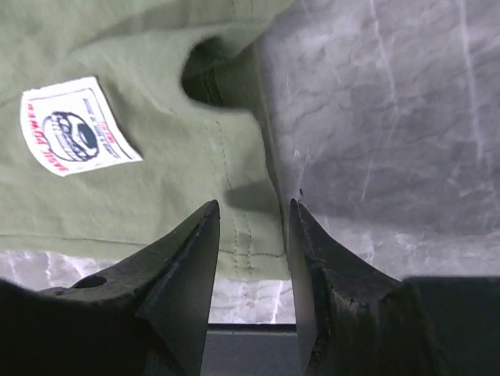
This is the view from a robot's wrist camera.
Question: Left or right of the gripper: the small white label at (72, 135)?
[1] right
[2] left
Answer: [2] left

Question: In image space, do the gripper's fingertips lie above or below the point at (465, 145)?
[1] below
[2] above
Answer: [1] below

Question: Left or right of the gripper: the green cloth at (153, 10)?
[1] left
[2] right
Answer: [1] left

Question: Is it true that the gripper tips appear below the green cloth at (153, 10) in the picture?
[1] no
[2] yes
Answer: [2] yes

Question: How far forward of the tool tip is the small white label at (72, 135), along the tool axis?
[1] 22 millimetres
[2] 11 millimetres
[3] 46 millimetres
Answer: [1] 22 millimetres

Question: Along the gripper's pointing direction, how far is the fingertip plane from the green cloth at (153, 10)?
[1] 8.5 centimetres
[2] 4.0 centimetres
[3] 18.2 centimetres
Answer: [2] 4.0 centimetres

